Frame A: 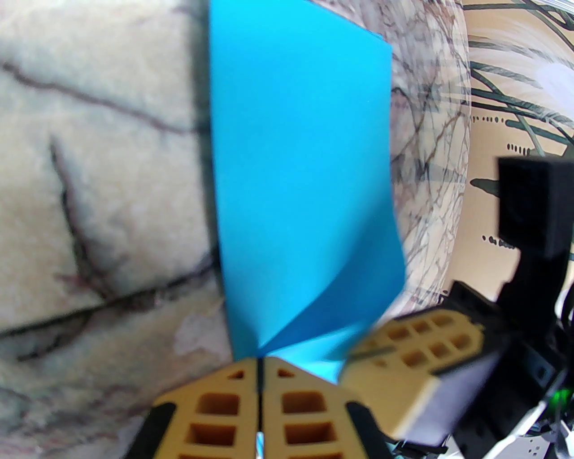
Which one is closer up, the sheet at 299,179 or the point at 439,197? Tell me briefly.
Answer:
Looks like the sheet at 299,179.
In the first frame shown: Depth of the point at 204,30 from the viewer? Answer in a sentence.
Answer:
Its depth is about 0.051 m.
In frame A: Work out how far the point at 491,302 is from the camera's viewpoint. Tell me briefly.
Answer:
0.118 m.
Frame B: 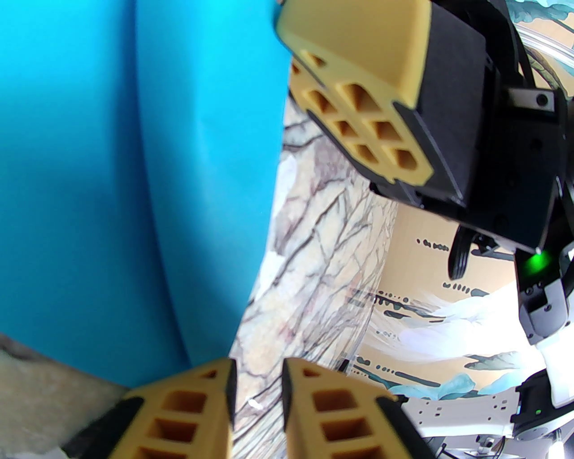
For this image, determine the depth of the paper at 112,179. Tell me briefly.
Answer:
Roughly 0.055 m from the viewpoint.
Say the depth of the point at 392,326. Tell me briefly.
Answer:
Roughly 0.663 m from the viewpoint.
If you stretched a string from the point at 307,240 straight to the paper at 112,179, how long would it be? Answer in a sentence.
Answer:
They're about 0.115 m apart.
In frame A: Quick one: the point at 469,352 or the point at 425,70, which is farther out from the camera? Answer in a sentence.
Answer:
That would be the point at 425,70.
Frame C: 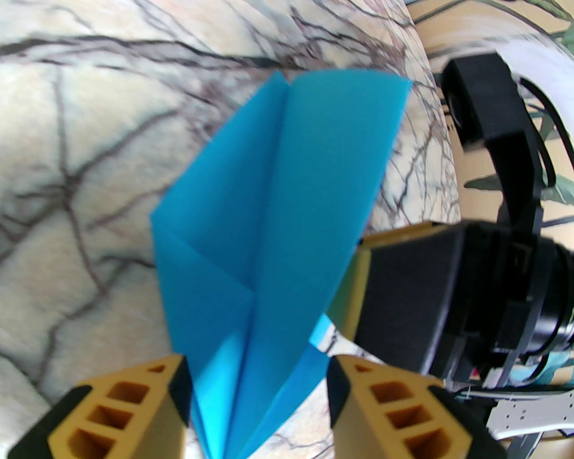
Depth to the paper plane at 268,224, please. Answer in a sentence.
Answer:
It's about 0.128 m away.
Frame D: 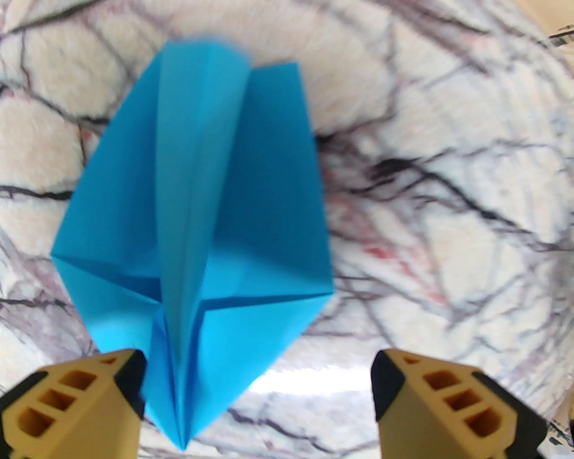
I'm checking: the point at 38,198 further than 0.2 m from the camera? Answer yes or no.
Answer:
No.
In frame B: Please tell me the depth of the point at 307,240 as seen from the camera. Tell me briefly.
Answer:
Roughly 0.154 m.
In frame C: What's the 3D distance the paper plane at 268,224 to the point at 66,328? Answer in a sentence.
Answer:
It's about 0.090 m.
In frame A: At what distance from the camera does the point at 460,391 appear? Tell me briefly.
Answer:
Close to 0.078 m.
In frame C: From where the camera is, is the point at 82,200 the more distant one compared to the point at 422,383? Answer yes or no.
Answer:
Yes.
